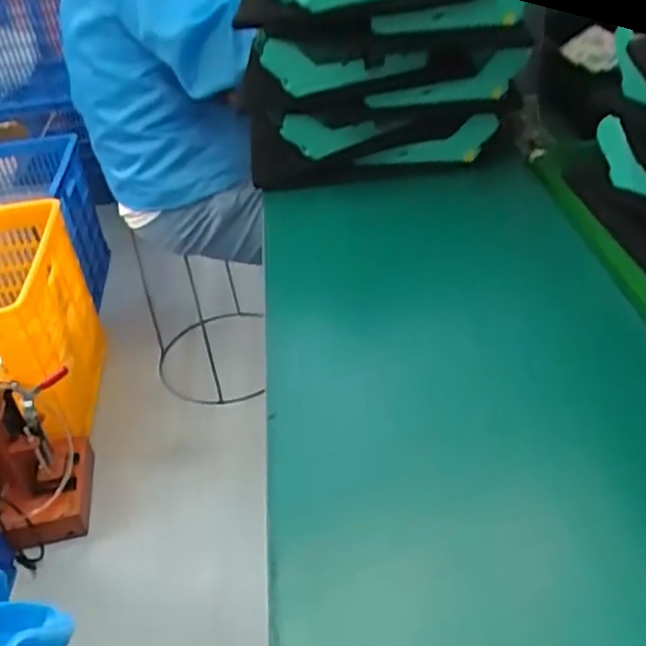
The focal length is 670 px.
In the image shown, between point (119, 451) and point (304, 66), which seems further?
point (119, 451)

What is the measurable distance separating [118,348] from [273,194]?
1.010 meters

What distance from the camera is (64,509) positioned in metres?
1.274

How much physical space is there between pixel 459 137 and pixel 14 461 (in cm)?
104.9

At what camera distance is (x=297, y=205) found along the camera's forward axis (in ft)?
2.631

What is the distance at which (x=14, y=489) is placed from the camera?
1308mm

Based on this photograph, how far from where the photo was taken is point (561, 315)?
0.867m

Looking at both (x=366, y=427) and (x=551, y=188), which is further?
(x=366, y=427)

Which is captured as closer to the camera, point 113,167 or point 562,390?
point 562,390

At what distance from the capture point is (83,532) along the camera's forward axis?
4.272 ft

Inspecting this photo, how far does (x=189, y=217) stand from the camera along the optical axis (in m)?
1.268

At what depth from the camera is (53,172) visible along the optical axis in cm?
190.3

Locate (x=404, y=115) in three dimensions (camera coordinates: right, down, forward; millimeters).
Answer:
(90, -229, 735)

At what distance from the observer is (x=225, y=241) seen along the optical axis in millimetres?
1297

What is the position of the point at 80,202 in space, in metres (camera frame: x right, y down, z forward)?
(-0.726, -0.359, 1.995)

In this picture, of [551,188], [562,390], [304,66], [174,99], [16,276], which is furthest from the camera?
[16,276]

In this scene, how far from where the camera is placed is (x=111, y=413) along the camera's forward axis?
5.182 ft

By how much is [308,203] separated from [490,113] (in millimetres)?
231

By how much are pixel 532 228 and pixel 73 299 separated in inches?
45.84

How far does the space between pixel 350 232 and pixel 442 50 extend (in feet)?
0.843

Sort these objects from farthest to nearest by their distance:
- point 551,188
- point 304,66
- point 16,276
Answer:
1. point 16,276
2. point 551,188
3. point 304,66

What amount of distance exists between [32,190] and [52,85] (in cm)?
31.1

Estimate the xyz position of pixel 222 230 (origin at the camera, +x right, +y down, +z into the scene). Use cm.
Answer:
(-19.3, -17.6, 127.4)
